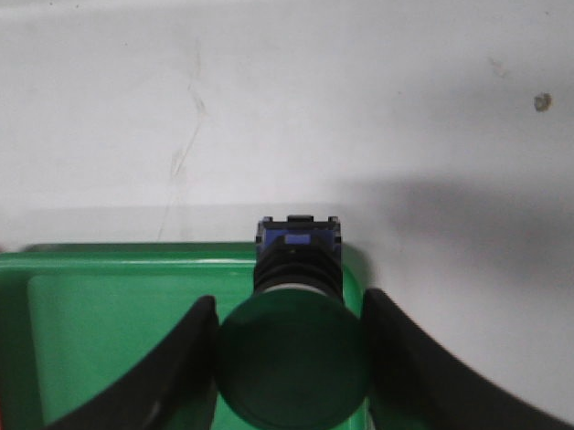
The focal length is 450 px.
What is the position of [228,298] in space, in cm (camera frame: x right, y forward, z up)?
(-3.8, 29.6, -5.4)

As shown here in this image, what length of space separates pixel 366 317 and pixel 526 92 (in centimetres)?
20.9

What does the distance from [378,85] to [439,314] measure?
14.3cm

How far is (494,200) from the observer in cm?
26.4

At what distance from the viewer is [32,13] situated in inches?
11.40

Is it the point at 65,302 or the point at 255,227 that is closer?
the point at 255,227

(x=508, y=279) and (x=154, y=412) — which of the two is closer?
(x=154, y=412)

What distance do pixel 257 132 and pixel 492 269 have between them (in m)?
0.163

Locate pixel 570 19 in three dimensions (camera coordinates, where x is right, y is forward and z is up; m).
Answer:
(0.154, 0.244, 0.106)

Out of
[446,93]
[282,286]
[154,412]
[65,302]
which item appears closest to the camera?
[154,412]

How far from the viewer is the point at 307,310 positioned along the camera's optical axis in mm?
102

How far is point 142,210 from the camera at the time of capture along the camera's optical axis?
0.969ft

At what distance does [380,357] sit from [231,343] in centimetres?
3.3

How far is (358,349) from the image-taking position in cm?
10.2

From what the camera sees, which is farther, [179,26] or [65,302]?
[65,302]

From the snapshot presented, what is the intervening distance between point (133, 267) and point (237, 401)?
0.615ft

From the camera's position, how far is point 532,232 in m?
0.264

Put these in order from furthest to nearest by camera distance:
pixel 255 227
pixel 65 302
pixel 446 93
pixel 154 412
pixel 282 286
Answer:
pixel 65 302
pixel 255 227
pixel 446 93
pixel 282 286
pixel 154 412

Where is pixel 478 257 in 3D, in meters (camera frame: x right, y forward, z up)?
(0.114, 0.270, -0.025)

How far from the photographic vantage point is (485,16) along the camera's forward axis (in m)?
0.250

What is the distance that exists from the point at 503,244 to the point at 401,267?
0.060 m

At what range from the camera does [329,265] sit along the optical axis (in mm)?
135

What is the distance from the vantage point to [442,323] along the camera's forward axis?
279mm
